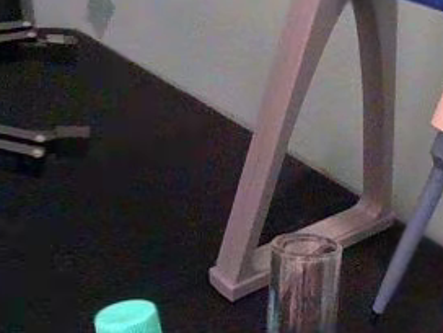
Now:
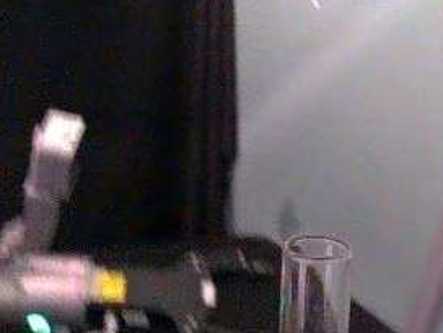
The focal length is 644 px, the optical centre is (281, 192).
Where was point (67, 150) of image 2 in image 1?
out of view
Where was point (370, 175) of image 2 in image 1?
out of view
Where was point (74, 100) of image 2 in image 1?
out of view
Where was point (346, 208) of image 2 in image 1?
out of view
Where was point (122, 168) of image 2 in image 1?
out of view
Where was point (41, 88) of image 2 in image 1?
out of view
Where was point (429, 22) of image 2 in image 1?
out of view
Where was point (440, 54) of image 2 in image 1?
out of view
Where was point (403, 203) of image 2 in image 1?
out of view
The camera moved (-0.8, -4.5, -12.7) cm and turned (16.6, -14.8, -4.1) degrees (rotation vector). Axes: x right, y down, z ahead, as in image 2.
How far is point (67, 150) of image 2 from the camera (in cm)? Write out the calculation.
Match in image 1: out of view, so can't triangulate
Depth ≈ 40.7 cm
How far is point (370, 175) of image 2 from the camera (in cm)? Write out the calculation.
Match in image 1: out of view, so can't triangulate
Depth ≈ 79.1 cm
